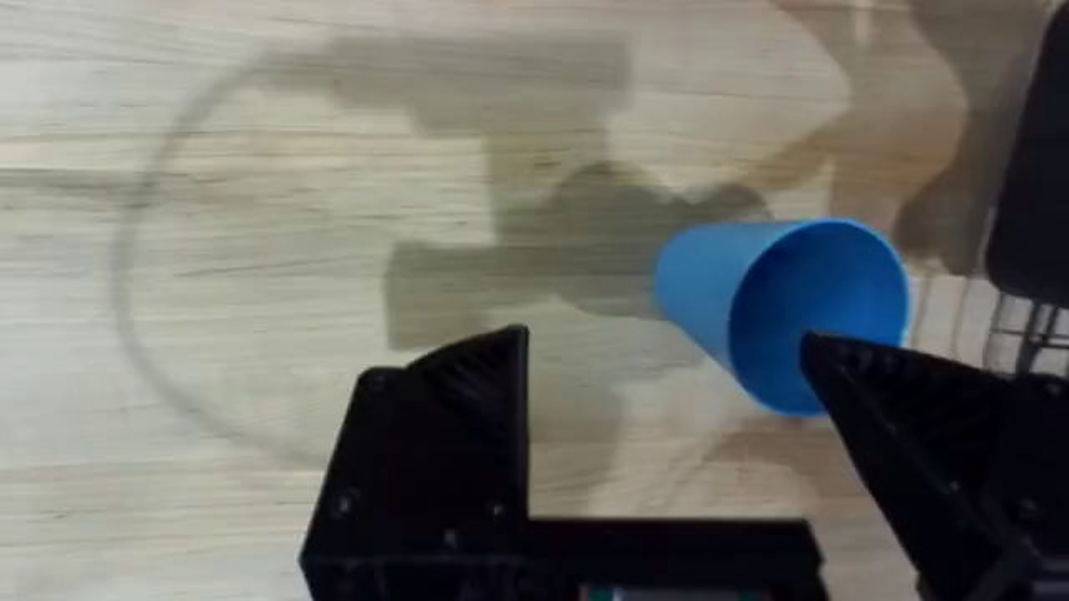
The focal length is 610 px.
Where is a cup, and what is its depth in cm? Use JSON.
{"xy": [780, 309], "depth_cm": 28.7}
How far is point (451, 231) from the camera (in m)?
0.297
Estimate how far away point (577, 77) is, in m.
0.292
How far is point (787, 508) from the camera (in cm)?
36.5
